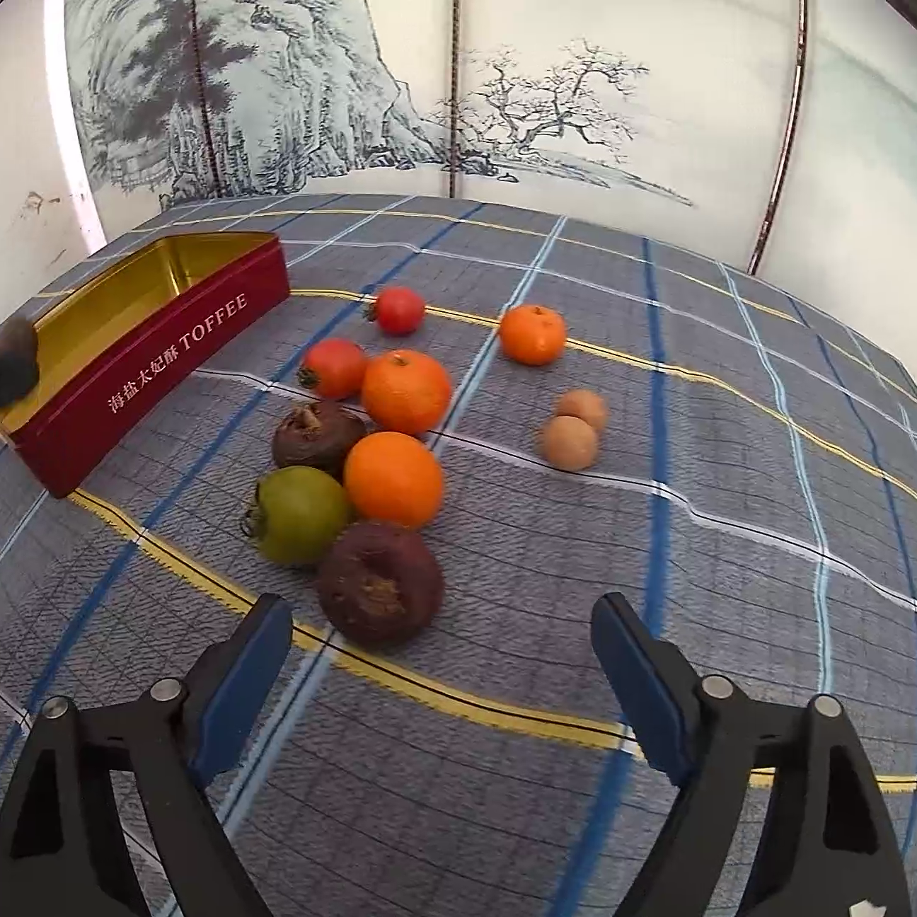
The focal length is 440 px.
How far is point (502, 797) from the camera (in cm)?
10.6
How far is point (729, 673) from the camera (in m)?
0.128
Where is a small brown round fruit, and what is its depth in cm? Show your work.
Position in the image: (569, 442)
Edge pixels: (540, 443), (598, 443)
Size in the image = 598 - 540 = 58 px
Physical size ~ 2.5 cm
Depth = focal length * physical size / size in the image = 440 * 2.5 / 58 = 19.0 cm
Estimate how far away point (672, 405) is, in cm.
22.5
